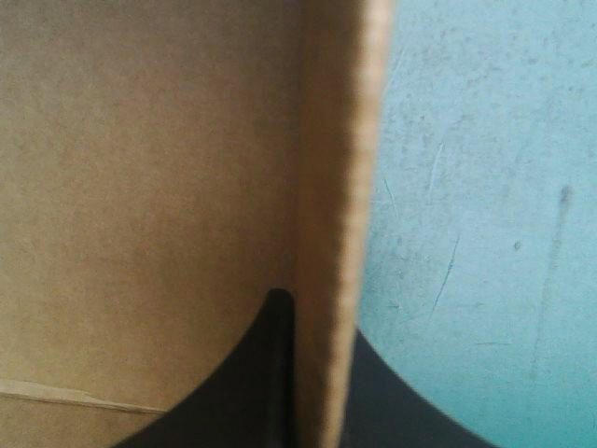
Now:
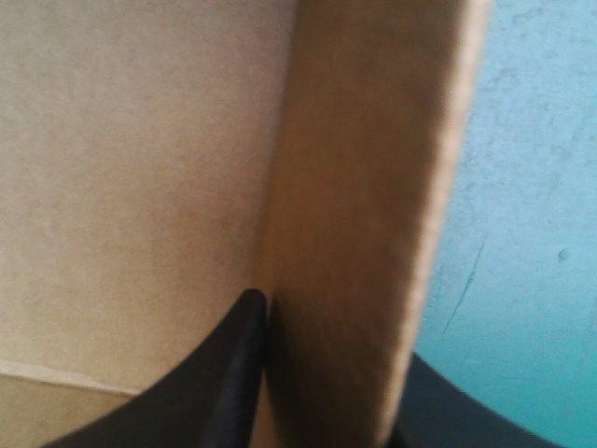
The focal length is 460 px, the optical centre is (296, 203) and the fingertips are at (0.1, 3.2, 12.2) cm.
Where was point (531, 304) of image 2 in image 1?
[497, 284]
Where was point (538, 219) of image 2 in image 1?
[496, 219]
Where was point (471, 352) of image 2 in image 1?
[455, 323]
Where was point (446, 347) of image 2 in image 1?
[436, 320]
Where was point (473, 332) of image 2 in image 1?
[455, 307]
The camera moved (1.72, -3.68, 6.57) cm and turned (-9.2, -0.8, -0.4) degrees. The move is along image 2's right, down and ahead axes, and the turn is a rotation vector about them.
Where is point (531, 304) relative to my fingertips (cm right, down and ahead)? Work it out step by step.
Same point in image 1: (497, 284)
Lens distortion: small
Corrected for the turn = (497, 284) rotated by (9.2, 0.8, 0.4) degrees = (501, 211)
Parallax in y = 211 − 304 = -93 px
Pixels from centre = 211 − 203 = 8 px
Depth = (focal length × move down − pixels from centre × move ahead) / parallax = (460 × (-3.68) − 8 × 6.57) / (-93) = (-1692.8 − 52.56) / (-93) = -1745.36 / (-93) = 18.8 cm
Right of the camera ≈ 9.5 cm
Down from the camera ≈ 4.1 cm
Offset = (right, down, depth) − fingertips = (9.5, 4.1, 18.8) − (0.1, 3.2, 12.2) = (9.4, 0.9, 6.6) cm
Between the fingers? no
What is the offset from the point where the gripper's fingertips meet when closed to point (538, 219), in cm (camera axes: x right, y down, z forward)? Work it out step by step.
Same point in image 1: (496, 219)
Lens distortion: small
Corrected for the turn = (496, 219) rotated by (9.2, 0.8, 0.4) degrees = (505, 146)
Parallax in y = 146 − 219 = -73 px
Pixels from centre = 146 − 203 = -57 px
Depth = (focal length × move down − pixels from centre × move ahead) / parallax = (460 × (-3.68) − (-57) × 6.57) / (-73) = (-1692.8 − (-374.49)) / (-73) = -1318.31 / (-73) = 18.1 cm
Right of the camera = (x − centre x) × depth / focal length = (538 − 296) × 18.1 / 460 = 9.5 cm
Down from the camera = (y − centre y) × depth / focal length = (219 − 203) × 18.1 / 460 = 0.6 cm
Offset = (right, down, depth) − fingertips = (9.5, 0.6, 18.1) − (0.1, 3.2, 12.2) = (9.4, -2.6, 5.9) cm
Between the fingers? no
